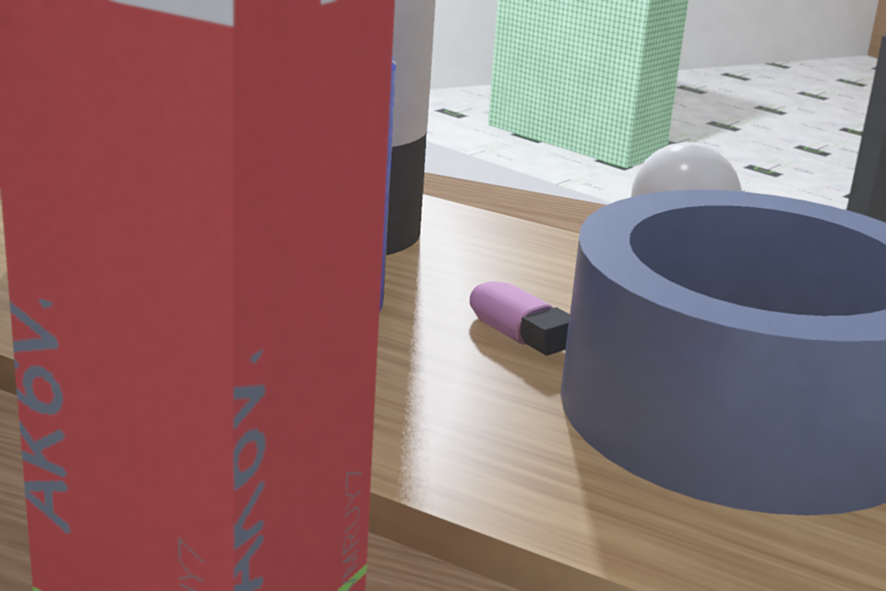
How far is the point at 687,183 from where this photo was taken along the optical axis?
0.474m

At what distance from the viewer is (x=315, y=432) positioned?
202 millimetres

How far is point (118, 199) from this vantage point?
0.178 metres

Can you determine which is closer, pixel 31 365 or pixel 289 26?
pixel 289 26

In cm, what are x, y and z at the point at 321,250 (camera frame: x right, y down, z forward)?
(-1.8, -0.7, 19.0)

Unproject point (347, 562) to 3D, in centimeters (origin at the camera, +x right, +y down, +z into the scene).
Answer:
(-1.7, 4.7, 22.5)

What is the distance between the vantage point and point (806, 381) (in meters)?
0.298

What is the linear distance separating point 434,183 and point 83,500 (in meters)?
0.365

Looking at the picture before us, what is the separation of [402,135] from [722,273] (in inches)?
4.70

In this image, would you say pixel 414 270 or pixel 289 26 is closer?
pixel 289 26

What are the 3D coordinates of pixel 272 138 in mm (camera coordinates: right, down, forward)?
(-23, -21, 171)

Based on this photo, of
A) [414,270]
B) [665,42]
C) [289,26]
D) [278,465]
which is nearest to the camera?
[289,26]

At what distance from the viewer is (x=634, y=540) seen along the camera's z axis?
0.299 m

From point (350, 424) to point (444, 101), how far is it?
10.658 feet

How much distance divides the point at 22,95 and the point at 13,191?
1.6 centimetres

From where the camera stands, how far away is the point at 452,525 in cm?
30.1

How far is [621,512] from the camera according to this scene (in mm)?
309

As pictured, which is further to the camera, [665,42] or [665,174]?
[665,42]

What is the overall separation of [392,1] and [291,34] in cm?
2.6

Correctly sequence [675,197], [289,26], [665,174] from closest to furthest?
[289,26], [675,197], [665,174]

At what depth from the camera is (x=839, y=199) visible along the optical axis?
2.881 m

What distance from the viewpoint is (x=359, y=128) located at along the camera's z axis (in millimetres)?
190

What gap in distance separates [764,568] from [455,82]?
3.317 m
